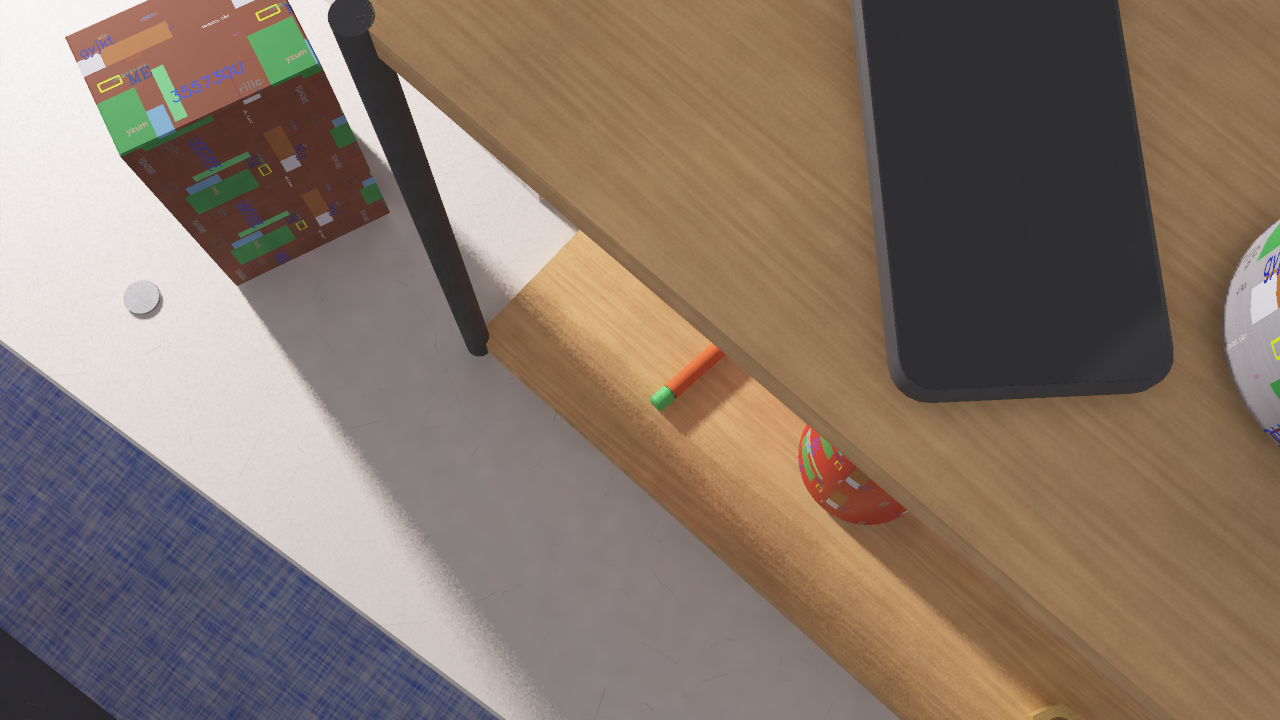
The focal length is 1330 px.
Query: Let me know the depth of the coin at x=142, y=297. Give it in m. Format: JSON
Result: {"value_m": 0.690}
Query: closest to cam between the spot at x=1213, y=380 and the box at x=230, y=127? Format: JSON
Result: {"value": "spot at x=1213, y=380"}
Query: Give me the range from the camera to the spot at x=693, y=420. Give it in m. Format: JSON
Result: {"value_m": 0.663}
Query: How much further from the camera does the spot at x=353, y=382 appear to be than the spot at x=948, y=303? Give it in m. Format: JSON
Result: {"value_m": 0.345}
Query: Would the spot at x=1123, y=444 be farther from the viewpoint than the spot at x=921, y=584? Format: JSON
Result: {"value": false}
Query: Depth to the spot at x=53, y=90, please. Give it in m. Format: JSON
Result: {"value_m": 0.722}
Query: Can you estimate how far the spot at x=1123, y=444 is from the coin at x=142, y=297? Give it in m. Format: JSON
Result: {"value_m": 0.523}
